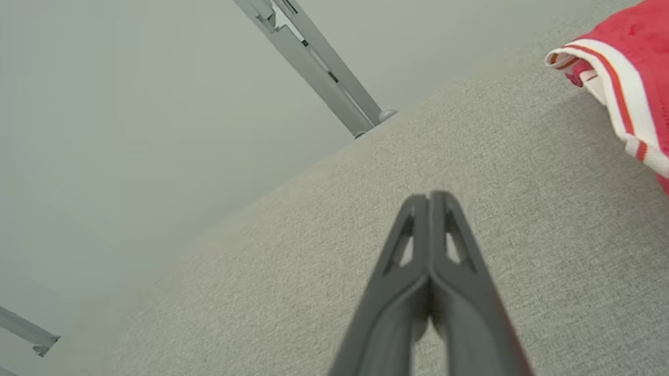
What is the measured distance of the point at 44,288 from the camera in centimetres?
117.4

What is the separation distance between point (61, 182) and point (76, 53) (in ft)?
0.950

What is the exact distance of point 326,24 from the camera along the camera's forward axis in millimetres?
758

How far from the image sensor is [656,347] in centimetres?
16.8

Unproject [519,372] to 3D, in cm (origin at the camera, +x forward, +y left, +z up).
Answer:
(6.0, -2.5, -2.6)

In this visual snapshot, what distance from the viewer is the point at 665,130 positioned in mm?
162

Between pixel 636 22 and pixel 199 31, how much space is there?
694 millimetres

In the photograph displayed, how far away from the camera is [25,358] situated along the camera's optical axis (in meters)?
1.287

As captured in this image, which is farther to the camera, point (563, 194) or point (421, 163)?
point (421, 163)

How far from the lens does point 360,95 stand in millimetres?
827

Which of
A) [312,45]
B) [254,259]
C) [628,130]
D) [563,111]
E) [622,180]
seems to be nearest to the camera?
[628,130]

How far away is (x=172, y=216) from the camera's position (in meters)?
1.015

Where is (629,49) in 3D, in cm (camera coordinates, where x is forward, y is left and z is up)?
(20.8, -15.1, 7.2)

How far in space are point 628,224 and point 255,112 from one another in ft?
2.383

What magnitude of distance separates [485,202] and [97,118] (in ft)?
2.661

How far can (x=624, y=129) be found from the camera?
0.174 m

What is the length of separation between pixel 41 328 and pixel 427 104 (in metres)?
1.235

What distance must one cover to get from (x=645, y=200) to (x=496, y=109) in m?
0.165

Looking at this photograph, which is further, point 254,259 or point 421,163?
point 254,259

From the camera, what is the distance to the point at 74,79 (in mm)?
847

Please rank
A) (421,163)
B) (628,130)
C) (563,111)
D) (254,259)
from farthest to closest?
1. (254,259)
2. (421,163)
3. (563,111)
4. (628,130)

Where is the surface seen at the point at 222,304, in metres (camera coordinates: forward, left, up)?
(0.428, 0.097, -0.104)

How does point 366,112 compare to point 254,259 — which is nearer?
point 254,259
